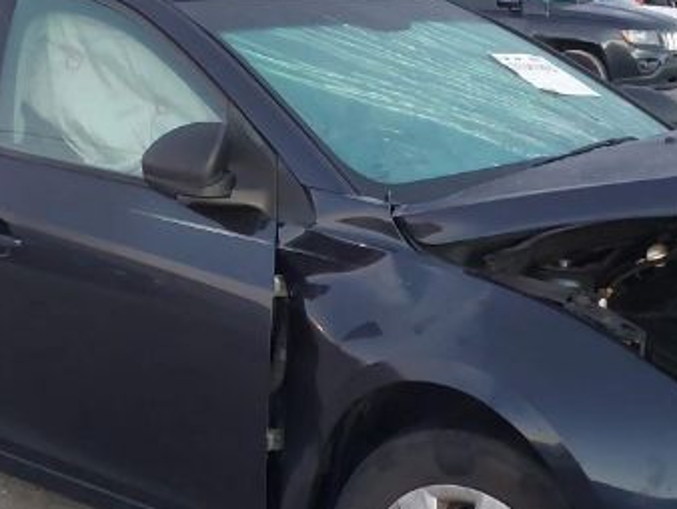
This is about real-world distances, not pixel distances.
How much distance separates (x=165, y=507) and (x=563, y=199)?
128cm

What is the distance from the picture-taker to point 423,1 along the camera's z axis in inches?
171

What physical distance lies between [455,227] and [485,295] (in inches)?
6.5

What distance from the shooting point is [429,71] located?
380 centimetres

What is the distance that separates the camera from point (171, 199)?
10.6 ft

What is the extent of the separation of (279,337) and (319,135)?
51cm

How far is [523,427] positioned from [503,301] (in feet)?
0.95

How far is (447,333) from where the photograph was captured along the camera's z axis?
2790mm

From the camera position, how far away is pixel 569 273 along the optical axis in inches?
119

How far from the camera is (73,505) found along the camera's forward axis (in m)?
4.14

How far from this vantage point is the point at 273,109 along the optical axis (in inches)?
126

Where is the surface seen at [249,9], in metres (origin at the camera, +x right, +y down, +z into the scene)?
(-0.25, -0.67, 3.66)

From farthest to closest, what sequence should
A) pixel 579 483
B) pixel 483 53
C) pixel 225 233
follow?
1. pixel 483 53
2. pixel 225 233
3. pixel 579 483

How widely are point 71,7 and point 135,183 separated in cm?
64

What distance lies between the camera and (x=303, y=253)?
3.02 metres

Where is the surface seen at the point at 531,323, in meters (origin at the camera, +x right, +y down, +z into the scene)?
(0.39, 0.14, 2.75)

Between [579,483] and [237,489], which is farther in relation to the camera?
[237,489]

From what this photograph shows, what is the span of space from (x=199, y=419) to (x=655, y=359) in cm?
106

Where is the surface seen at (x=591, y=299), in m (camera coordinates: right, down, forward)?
(0.54, 0.10, 2.92)

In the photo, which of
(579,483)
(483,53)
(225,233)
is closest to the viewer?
(579,483)

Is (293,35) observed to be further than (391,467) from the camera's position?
Yes

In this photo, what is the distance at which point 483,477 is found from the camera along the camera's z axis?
272 centimetres

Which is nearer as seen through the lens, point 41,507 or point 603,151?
point 603,151
